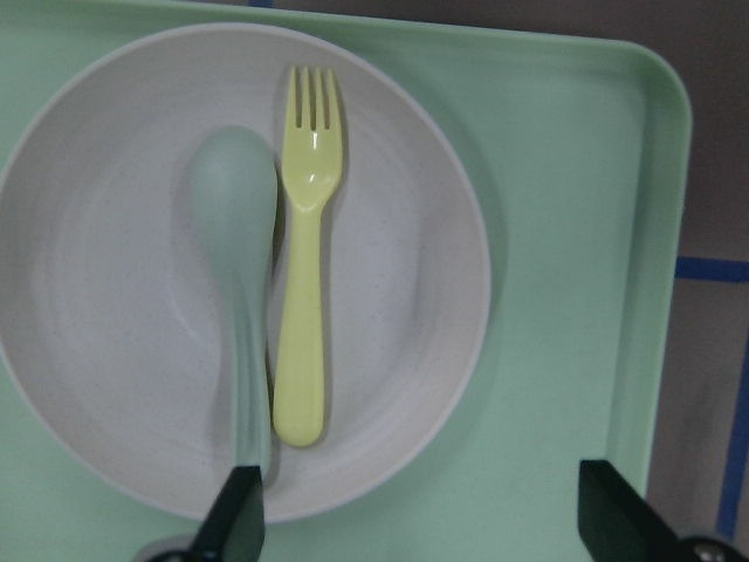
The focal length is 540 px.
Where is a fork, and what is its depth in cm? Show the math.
Pixel: (313, 134)
Edges: (296, 445), (317, 68)
Size in pixels = √((317 − 296)² + (445 − 68)²) = 378 px
Actual size ≈ 16.1 cm
Depth = focal length × actual size / size in pixels = 540 × 16.1 / 378 = 23.0 cm
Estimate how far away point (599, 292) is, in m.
0.247
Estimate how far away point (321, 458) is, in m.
0.251
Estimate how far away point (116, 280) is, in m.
0.237
